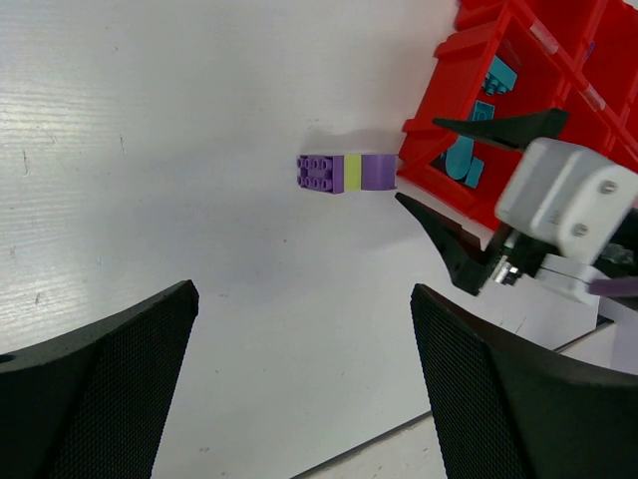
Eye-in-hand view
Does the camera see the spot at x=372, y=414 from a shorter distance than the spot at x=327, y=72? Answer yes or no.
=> no
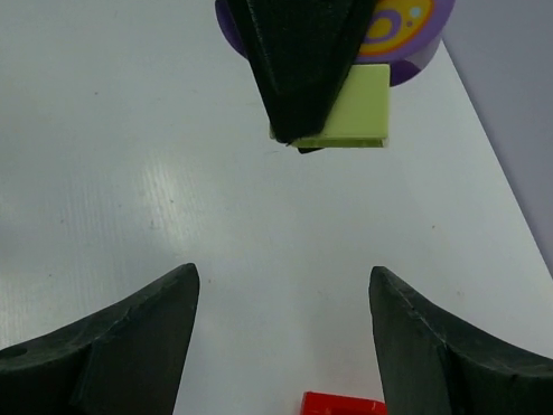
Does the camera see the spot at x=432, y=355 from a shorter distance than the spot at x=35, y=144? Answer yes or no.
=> yes
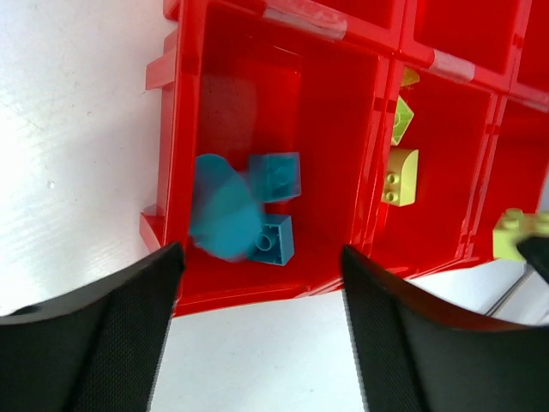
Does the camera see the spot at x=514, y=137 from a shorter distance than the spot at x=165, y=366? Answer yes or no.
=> no
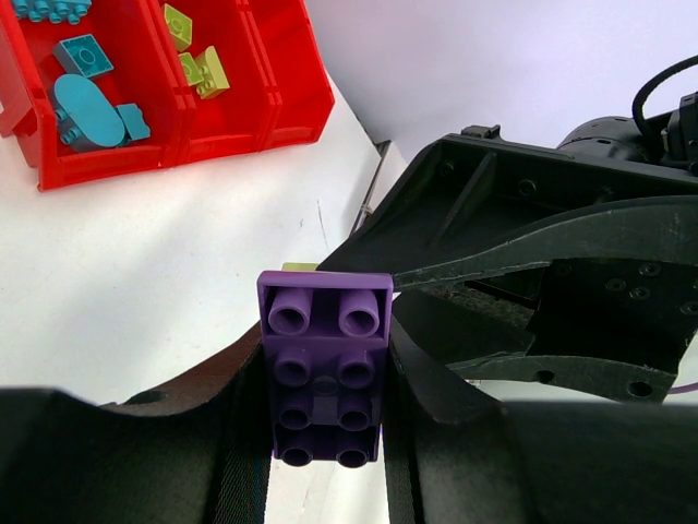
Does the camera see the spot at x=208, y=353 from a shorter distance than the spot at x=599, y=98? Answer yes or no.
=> yes
